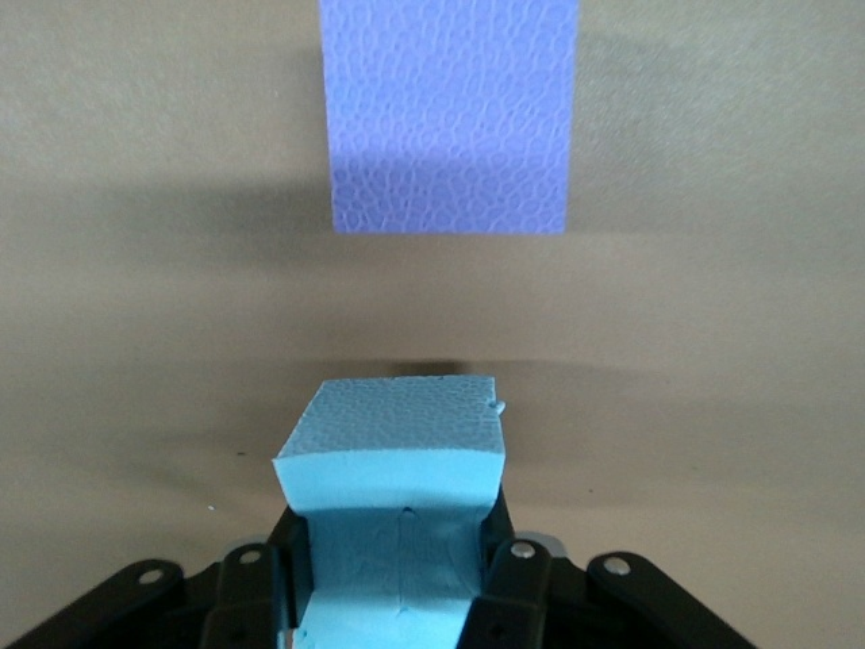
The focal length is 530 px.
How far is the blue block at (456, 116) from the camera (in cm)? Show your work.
Physical size ≈ 5.8 cm
Edges: (327, 116), (571, 116)
Size in pixels = 571 − 327 = 244 px
Distance from the camera = focal length × physical size / size in pixels = 530 × 5.8 / 244 = 12.6 cm
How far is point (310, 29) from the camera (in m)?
0.174
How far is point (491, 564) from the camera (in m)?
0.127
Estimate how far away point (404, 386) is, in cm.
17.1
